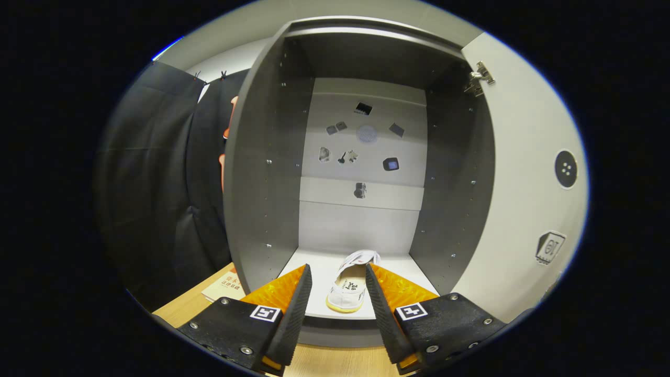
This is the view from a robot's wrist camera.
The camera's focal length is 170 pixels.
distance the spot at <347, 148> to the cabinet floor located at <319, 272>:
36 centimetres
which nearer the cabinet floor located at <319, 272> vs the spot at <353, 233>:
the cabinet floor located at <319, 272>
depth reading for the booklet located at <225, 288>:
41 centimetres
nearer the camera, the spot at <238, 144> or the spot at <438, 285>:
the spot at <238, 144>
